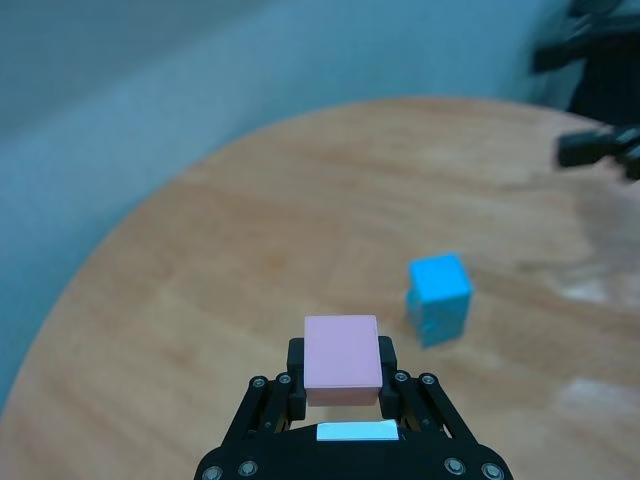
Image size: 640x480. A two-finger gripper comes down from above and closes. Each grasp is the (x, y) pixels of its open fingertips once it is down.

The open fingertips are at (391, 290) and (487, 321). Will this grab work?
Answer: Yes

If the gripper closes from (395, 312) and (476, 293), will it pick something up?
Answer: Yes

